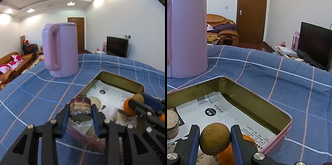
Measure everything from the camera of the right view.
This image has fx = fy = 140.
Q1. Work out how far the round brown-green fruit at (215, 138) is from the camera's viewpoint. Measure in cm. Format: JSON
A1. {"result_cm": 10.0}

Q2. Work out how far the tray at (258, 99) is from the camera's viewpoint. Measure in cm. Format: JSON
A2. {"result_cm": 21.7}

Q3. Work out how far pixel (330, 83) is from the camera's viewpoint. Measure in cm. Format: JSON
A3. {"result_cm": 31.4}

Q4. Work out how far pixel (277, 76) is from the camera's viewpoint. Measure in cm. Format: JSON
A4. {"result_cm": 34.2}

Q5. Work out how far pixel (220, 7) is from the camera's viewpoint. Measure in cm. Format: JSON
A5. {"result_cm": 367.5}

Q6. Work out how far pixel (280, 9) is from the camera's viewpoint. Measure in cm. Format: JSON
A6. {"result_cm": 302.7}

